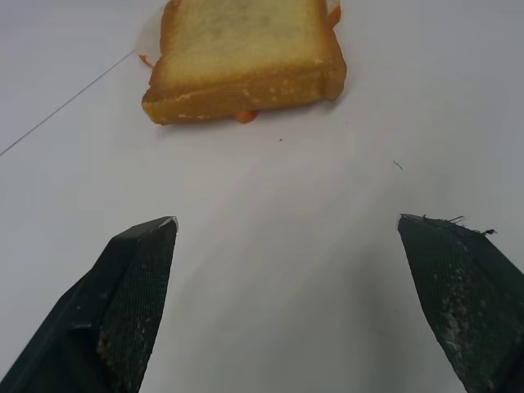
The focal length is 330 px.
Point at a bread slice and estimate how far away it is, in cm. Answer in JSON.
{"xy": [235, 56], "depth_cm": 18.1}
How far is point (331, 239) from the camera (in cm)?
14.9
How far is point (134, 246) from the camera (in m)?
0.07
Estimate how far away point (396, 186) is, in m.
0.15
